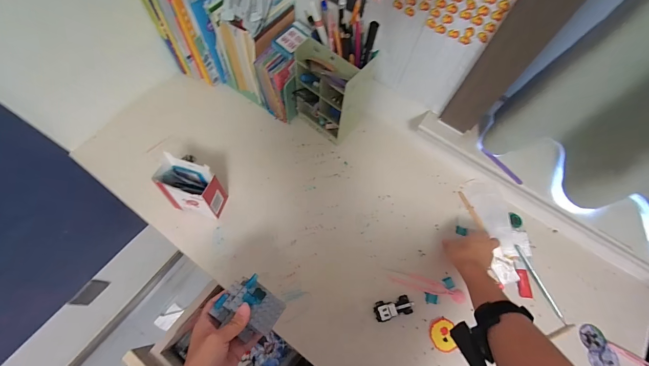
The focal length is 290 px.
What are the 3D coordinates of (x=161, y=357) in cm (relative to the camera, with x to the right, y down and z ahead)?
(-30.1, 32.3, 54.4)

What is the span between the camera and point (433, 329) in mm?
533

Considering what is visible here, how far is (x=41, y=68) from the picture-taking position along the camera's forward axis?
528mm

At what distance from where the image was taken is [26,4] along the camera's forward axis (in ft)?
1.58

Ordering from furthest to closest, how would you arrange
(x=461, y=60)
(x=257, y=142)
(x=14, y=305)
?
(x=14, y=305)
(x=257, y=142)
(x=461, y=60)

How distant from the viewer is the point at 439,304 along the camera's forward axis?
1.798 ft

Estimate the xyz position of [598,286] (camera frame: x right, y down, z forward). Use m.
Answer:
(0.540, 0.204, 0.580)

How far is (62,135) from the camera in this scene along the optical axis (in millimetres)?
600

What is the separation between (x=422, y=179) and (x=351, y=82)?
11.03 inches

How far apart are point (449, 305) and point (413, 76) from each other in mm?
433

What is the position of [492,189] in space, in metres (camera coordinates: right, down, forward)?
(0.355, 0.014, 0.621)

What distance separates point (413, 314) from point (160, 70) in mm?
763

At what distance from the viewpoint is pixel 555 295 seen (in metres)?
0.60

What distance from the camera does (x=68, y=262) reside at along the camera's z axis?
2.727 ft

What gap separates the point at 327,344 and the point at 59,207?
2.407 ft

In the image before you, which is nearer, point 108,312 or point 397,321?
point 397,321

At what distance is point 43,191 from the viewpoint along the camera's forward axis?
674 mm

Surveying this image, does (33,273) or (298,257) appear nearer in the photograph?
(298,257)

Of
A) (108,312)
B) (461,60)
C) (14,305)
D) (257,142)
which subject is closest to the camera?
(461,60)

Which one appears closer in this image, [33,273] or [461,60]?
[461,60]

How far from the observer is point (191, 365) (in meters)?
0.33

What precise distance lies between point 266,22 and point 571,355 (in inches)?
32.36

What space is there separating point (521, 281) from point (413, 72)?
45.5 centimetres
